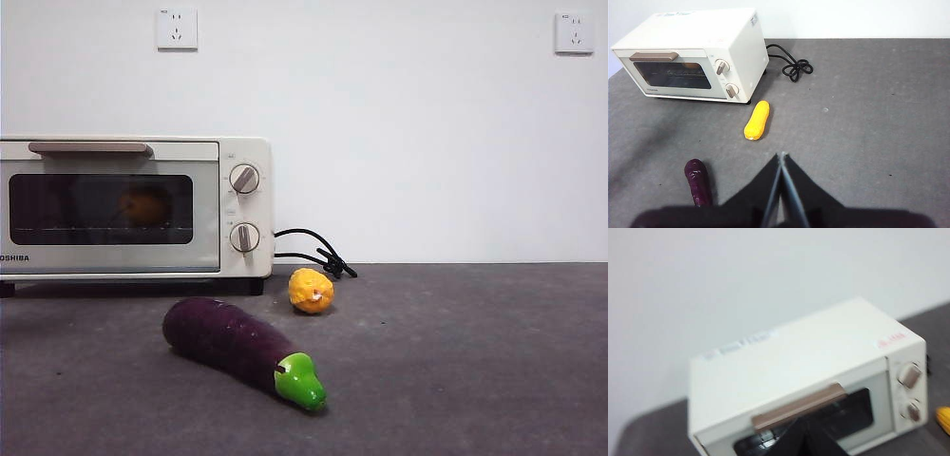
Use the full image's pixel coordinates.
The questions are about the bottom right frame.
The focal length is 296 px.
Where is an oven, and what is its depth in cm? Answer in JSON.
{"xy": [787, 359], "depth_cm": 47.7}
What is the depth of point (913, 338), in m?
0.43
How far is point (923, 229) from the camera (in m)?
0.77
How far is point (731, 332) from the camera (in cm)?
77.4
